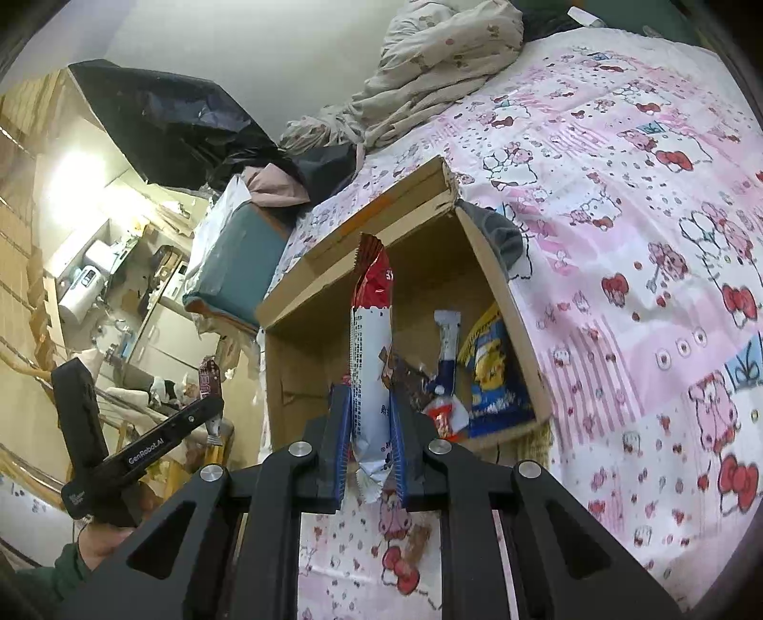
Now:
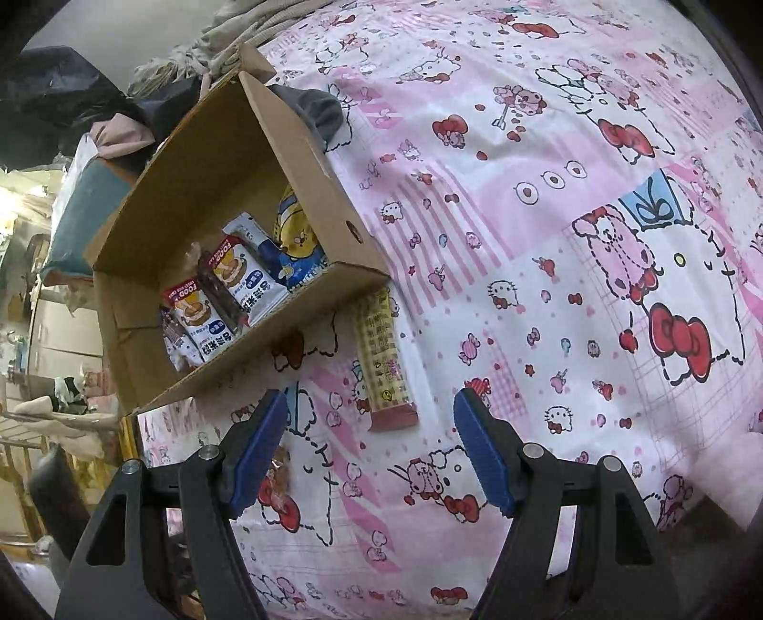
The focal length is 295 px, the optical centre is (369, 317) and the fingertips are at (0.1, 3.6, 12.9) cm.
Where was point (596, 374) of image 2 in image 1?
[676, 505]
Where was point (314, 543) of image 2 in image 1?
[423, 606]
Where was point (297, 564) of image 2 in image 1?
[396, 619]
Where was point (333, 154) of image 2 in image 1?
[512, 284]
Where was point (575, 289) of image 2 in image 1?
[679, 441]
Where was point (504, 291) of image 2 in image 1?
[632, 440]
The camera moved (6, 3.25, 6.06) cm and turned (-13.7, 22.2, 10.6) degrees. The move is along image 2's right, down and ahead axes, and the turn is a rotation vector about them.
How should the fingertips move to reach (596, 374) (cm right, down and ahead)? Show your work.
In image 1: (676, 505)
Lens distortion: too large to triangulate
Estimated depth ≈ 13.2 cm
Right of the camera ≈ 13.3 cm
Down from the camera ≈ 3.3 cm
Offset = (right, down, depth) - fingertips = (13.3, 3.3, 13.2) - (0.1, 3.6, 12.9) = (13.2, -0.3, 0.3) cm
If I closed now, would that point be between the fingertips? no
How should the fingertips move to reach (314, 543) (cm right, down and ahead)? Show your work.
In image 1: (423, 606)
Lens distortion: too large to triangulate
Estimated depth ≈ 18.9 cm
Right of the camera ≈ -4.6 cm
Down from the camera ≈ 18.8 cm
Offset = (right, down, depth) - fingertips = (-4.6, 18.8, 18.9) - (0.1, 3.6, 12.9) = (-4.7, 15.2, 6.0) cm
If I closed now, would that point be between the fingertips? no
